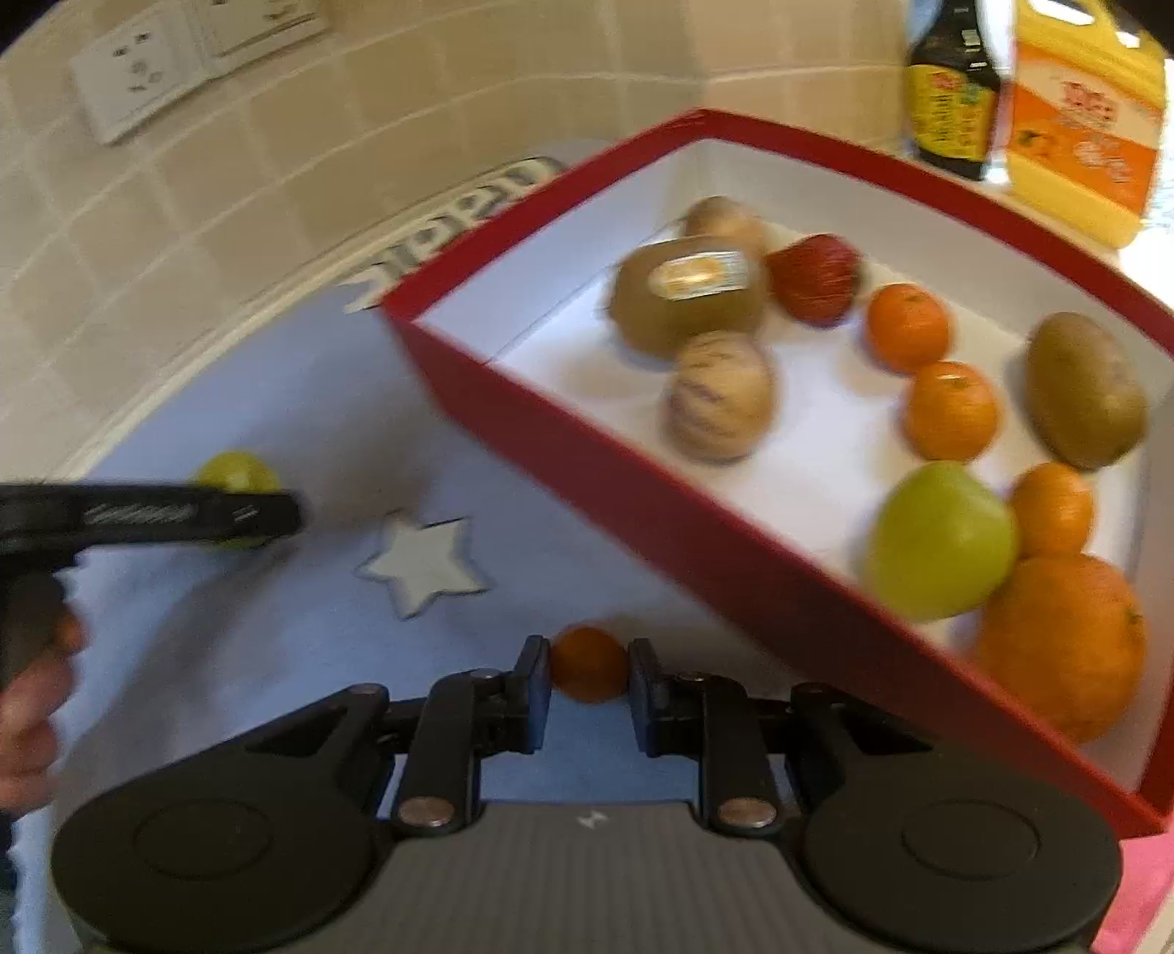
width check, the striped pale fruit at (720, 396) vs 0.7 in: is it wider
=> yep
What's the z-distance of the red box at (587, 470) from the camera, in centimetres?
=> 15.6 cm
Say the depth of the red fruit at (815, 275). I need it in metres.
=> 0.206 m
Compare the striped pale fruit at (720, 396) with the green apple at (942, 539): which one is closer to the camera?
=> the green apple
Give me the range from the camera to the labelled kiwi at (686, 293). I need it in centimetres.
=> 18.7 cm
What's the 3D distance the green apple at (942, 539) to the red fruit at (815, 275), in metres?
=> 0.135 m
